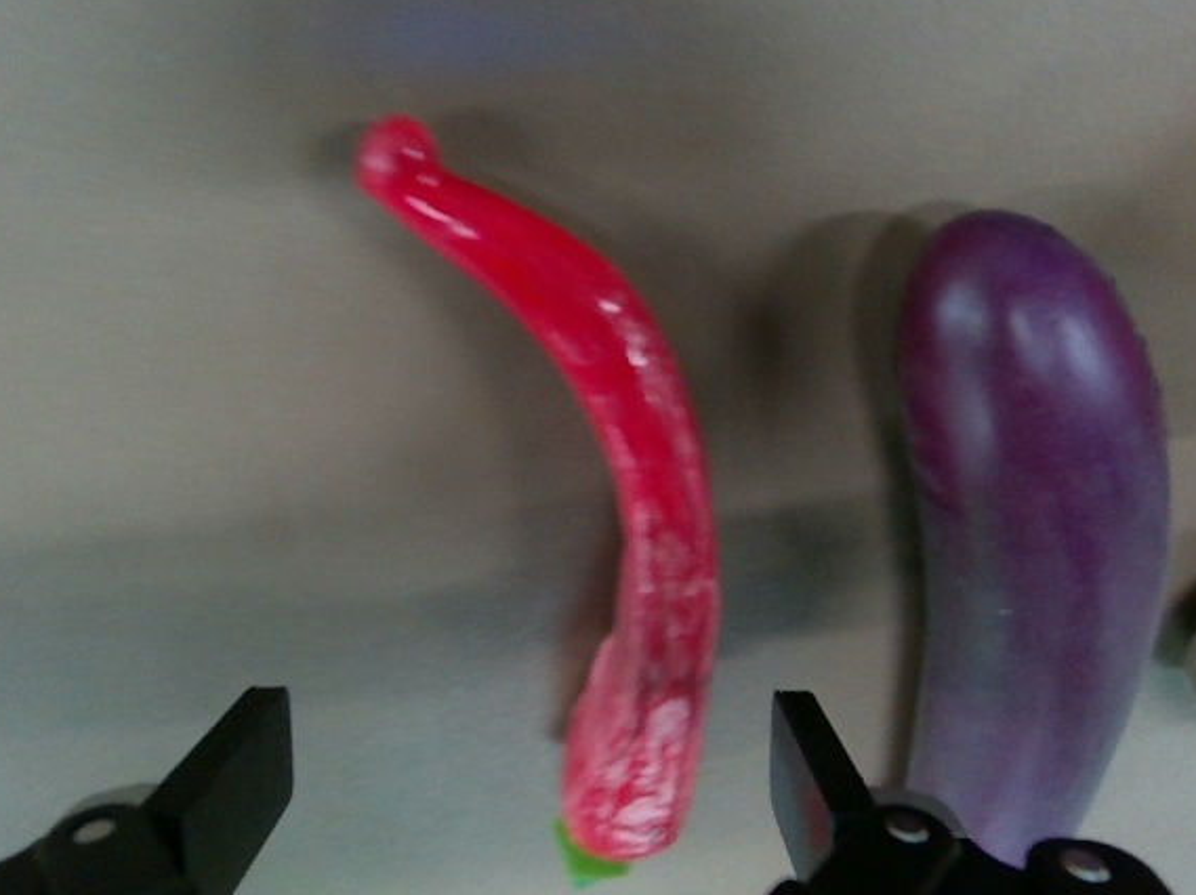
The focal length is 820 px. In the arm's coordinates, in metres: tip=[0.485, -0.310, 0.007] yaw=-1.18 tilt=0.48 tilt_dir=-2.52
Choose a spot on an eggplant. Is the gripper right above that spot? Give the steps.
Eggplant: pixel (1043, 538)
Where the gripper would land: (526, 626)
Offset right in the image ≈ 0.098 m
Offset up in the image ≈ 0.035 m
Image right, in the arm's axes = (cos(yaw), sin(yaw)) = (cos(-1.18), sin(-1.18)) = (0.381, -0.925)
Image up, in the arm's axes = (-sin(yaw), cos(yaw)) = (0.925, 0.381)
Move = offset right * image right + offset up * image up = 0.098 * (0.381, -0.925) + 0.035 * (0.925, 0.381) = (0.070, -0.077) m
Target = tip + move = (0.485, -0.310) + (0.070, -0.077) = (0.555, -0.387) m
Length of the move = sqrt(0.070^2 + (-0.077)^2) = 0.104 m
Lined up (within 0.02 m)? 0.104 >= 0.02, so no
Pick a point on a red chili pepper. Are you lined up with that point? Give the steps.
Red chili pepper: pixel (667, 517)
Where the gripper would land: (526, 626)
Offset right in the image ≈ 0.028 m
Offset up in the image ≈ 0.039 m
Image right, in the arm's axes = (cos(yaw), sin(yaw)) = (cos(-1.18), sin(-1.18)) = (0.381, -0.925)
Image up, in the arm's axes = (-sin(yaw), cos(yaw)) = (0.925, 0.381)
Move = offset right * image right + offset up * image up = 0.028 * (0.381, -0.925) + 0.039 * (0.925, 0.381) = (0.047, -0.011) m
Target = tip + move = (0.485, -0.310) + (0.047, -0.011) = (0.532, -0.321) m
Length of the move = sqrt(0.047^2 + (-0.011)^2) = 0.048 m
Lined up (within 0.02 m)? 0.048 >= 0.02, so no
